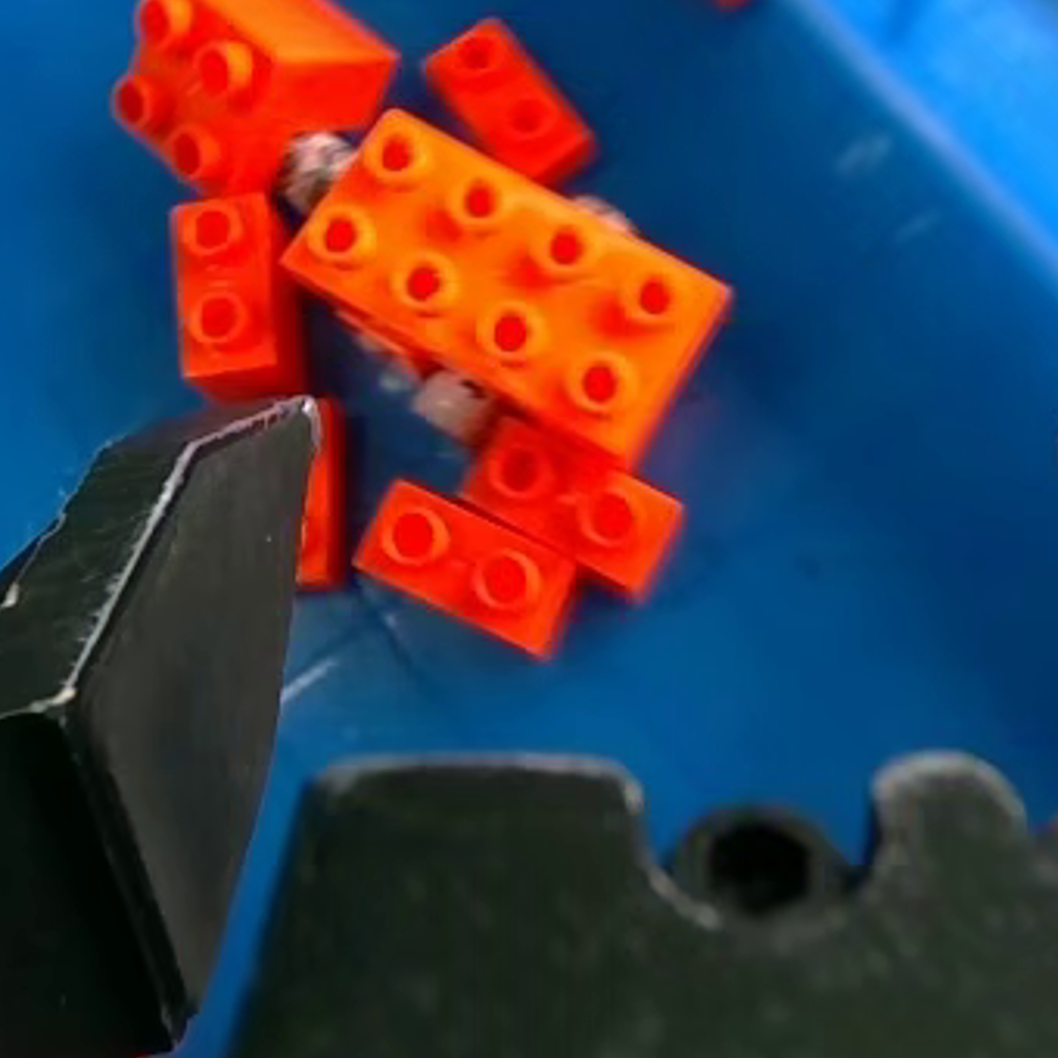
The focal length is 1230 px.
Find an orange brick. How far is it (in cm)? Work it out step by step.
Position in the image: (449, 253)
Endpoints: (333, 187), (678, 380)
Size in the image = sqrt((678 - 333)**2 + (380 - 187)**2) = 395 px
Actual size ~ 6.2 cm
Depth = focal length * actual size / size in the image = 1230 * 6.2 / 395 = 19.3 cm
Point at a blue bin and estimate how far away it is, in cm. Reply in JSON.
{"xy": [1003, 185], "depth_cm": 21.0}
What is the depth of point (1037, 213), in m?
0.207
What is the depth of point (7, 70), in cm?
23.7
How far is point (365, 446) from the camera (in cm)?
21.0
